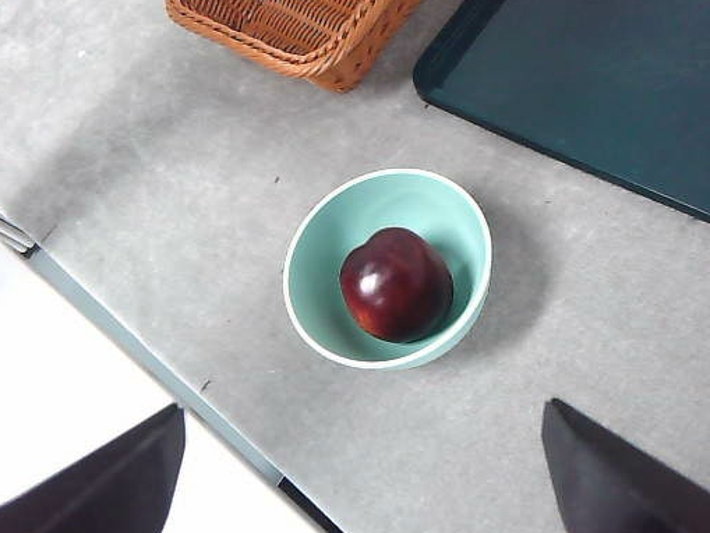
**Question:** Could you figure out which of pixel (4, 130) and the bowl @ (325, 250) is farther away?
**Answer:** Depth comparison of pixel (4, 130) and the bowl @ (325, 250): the farther is pixel (4, 130).

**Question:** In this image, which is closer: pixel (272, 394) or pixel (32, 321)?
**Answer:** Looking at pixel (272, 394) and pixel (32, 321), the camera sits closer to pixel (272, 394).

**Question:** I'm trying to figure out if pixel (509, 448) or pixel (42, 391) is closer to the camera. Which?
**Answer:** In the comparison between pixel (509, 448) and pixel (42, 391), the closer to the camera is pixel (509, 448).

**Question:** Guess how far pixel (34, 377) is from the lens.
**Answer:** The estimated depth of pixel (34, 377) from the camera is 47.1 cm.

